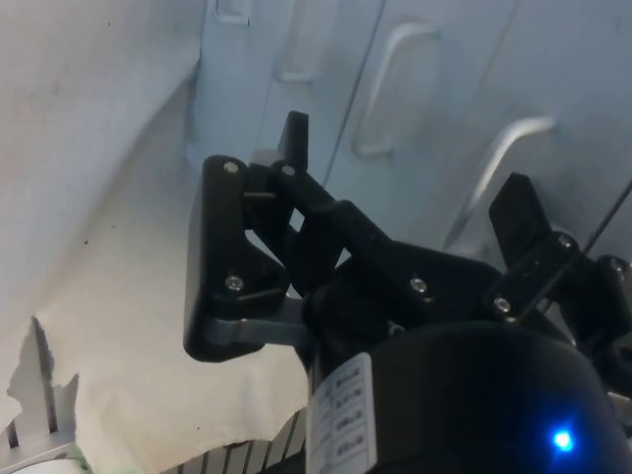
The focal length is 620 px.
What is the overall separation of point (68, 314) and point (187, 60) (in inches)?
10.37

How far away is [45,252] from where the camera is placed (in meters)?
0.50

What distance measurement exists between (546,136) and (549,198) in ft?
0.08

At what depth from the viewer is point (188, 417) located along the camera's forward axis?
0.81 metres

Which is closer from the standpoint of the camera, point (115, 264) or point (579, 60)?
point (579, 60)

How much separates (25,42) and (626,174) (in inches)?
14.09

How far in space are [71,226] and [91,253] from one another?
5.3 cm

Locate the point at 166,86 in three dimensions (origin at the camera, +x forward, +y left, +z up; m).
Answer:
(0.463, 0.110, 0.111)

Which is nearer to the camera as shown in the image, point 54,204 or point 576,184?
point 576,184

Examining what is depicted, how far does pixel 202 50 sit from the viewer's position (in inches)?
18.54

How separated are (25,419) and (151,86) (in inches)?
15.24

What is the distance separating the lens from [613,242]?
0.23 metres

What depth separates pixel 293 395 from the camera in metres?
0.93

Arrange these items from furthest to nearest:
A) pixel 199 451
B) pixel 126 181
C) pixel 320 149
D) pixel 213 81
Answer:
pixel 199 451, pixel 126 181, pixel 213 81, pixel 320 149

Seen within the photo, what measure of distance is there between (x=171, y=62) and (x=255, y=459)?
752 mm

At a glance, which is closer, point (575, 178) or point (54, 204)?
point (575, 178)

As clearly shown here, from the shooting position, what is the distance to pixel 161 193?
546 mm

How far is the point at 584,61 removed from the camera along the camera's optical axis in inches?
8.64

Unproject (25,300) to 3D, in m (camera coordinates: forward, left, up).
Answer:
(0.522, 0.242, -0.053)

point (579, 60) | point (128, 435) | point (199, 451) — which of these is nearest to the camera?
point (579, 60)

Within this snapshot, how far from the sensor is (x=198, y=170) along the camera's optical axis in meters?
0.52

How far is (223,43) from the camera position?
44.3 centimetres

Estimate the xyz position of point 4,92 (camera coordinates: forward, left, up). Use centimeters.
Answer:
(41.1, 20.3, 9.4)
